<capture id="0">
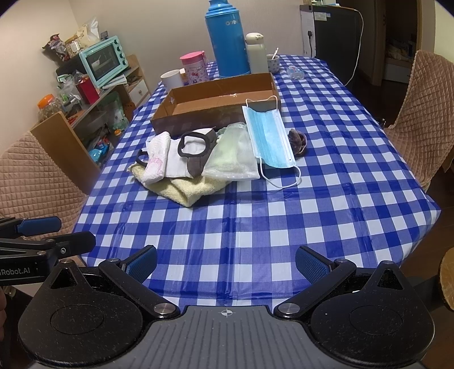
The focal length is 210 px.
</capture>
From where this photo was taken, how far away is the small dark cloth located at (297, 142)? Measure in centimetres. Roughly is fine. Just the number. 40
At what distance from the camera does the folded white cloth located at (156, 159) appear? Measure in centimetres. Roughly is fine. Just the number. 42
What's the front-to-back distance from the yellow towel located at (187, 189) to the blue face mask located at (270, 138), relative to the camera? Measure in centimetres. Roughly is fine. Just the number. 6
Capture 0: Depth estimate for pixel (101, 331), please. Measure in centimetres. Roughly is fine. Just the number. 4
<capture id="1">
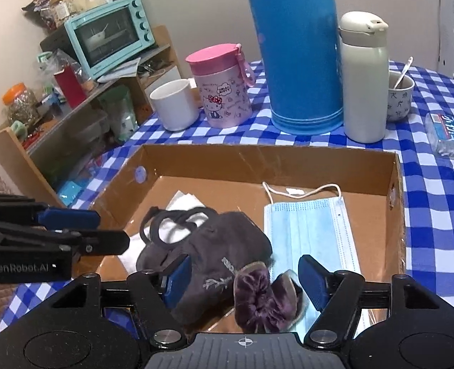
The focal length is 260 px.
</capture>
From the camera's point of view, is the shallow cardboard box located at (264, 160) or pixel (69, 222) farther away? shallow cardboard box located at (264, 160)
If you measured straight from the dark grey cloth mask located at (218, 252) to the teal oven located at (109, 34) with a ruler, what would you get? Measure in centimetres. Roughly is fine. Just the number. 117
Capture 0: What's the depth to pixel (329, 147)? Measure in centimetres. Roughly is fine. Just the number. 42
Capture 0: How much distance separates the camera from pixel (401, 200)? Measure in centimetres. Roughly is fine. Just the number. 30
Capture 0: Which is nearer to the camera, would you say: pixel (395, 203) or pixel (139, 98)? pixel (395, 203)
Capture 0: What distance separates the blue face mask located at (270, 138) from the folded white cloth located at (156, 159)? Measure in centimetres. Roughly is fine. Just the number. 24
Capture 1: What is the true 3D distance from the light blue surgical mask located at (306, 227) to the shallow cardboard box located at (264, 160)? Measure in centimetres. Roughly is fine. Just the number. 9
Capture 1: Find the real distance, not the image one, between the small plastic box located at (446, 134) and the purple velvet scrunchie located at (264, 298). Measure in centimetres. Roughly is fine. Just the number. 34
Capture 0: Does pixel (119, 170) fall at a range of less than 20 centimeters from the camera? no
